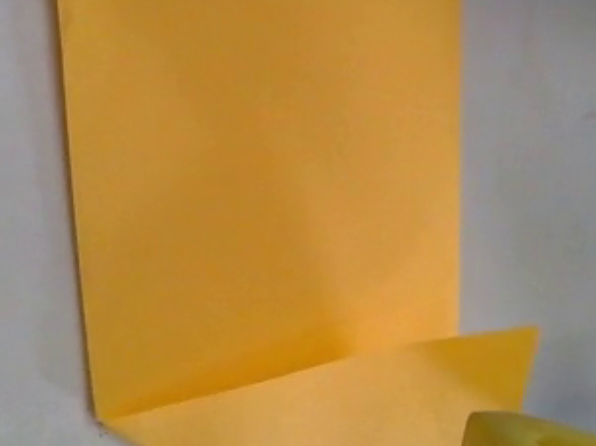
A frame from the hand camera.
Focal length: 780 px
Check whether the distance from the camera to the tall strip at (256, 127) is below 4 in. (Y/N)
N
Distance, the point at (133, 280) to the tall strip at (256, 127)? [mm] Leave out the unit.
38
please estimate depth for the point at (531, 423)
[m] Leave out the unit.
0.09
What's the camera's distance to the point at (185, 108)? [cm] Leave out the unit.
14
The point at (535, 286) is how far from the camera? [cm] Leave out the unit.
24
